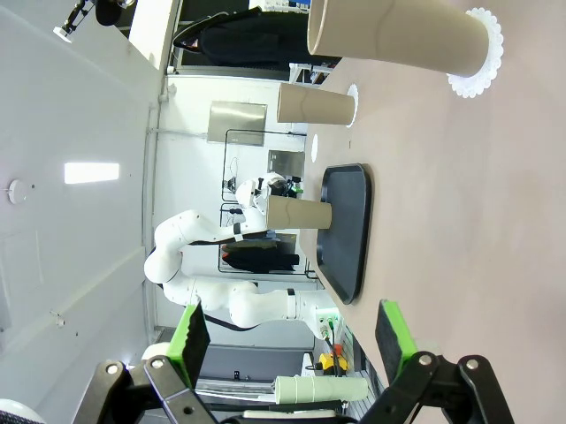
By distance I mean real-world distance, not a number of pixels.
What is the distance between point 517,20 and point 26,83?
7.628 feet

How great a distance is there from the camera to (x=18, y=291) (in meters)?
1.524

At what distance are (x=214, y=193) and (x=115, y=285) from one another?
5.965ft

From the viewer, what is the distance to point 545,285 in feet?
0.554

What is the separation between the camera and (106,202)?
290.5 centimetres

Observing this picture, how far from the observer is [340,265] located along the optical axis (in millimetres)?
673

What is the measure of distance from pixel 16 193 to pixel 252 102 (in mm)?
3335

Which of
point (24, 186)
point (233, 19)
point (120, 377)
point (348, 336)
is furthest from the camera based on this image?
point (233, 19)

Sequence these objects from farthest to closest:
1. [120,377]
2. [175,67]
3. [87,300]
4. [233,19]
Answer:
[175,67], [87,300], [233,19], [120,377]

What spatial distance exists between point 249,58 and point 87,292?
2.481 meters

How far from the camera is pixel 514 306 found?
0.198m

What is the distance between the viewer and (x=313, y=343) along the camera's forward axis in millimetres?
4612

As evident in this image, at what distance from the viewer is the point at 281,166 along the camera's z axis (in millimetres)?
4334

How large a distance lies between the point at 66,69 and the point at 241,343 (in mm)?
4099

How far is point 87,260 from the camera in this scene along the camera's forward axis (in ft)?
8.345

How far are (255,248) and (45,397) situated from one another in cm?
313.1

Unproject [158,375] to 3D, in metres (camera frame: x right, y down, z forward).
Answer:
(-0.042, 0.050, 0.090)

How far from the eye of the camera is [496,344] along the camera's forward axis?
211mm

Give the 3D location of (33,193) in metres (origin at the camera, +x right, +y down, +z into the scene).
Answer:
(-1.731, -0.189, 1.690)

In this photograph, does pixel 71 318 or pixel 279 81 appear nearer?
pixel 71 318

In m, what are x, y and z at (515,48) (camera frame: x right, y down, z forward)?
(0.186, -0.142, 0.188)

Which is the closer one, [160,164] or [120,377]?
[120,377]

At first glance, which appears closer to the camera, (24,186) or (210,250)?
(24,186)
